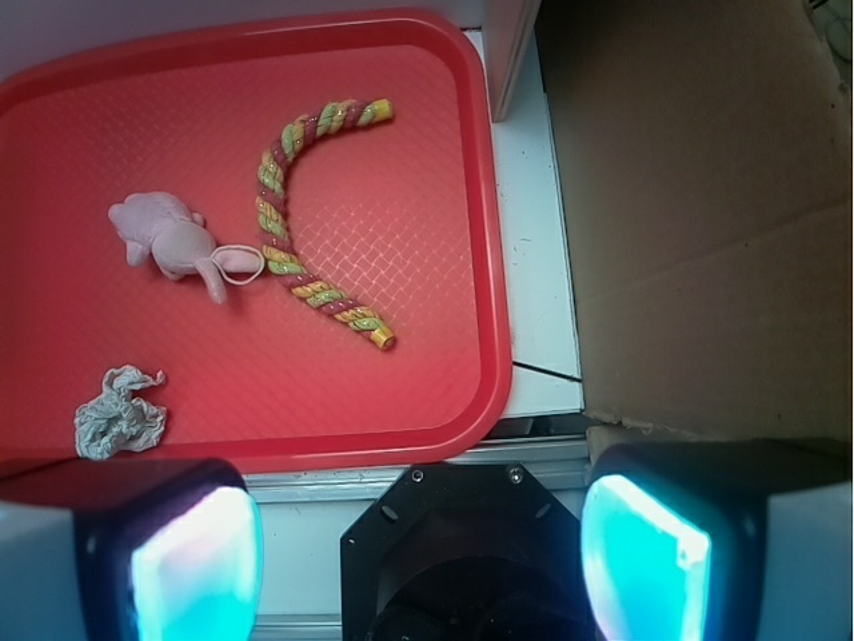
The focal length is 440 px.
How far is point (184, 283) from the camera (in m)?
0.291
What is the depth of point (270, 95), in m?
0.301
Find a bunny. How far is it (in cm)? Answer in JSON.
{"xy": [167, 238], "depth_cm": 27.0}
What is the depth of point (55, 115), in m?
0.300
